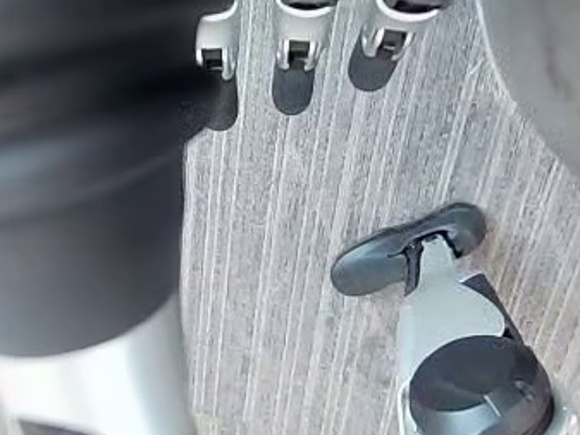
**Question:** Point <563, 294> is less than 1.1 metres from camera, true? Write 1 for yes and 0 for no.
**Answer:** 1

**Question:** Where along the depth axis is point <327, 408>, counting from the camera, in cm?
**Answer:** 73.7 centimetres

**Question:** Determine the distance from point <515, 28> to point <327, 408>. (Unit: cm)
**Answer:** 66.8 centimetres

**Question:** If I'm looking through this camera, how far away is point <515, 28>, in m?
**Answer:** 0.147 metres

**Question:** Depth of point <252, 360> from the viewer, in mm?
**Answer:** 719 millimetres

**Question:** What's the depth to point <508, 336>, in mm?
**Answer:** 429 millimetres

